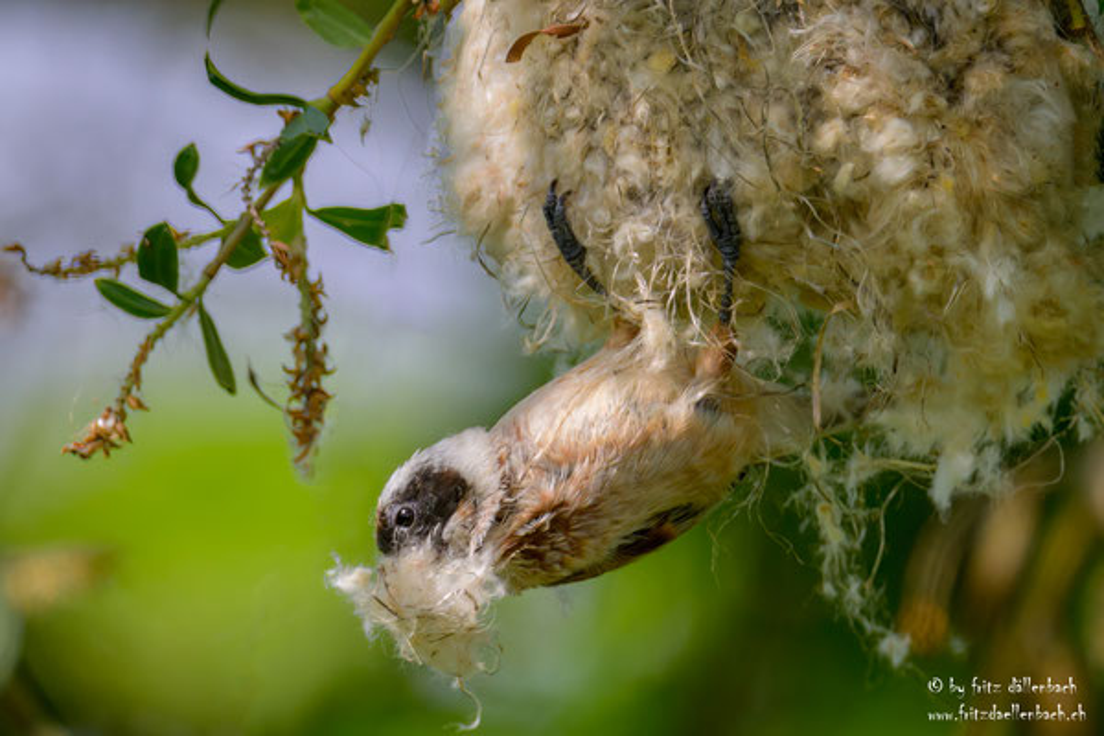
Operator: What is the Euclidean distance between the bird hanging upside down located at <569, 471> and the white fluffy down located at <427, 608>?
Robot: 1.3 in
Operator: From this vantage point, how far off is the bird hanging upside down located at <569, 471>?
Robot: 11.3 in
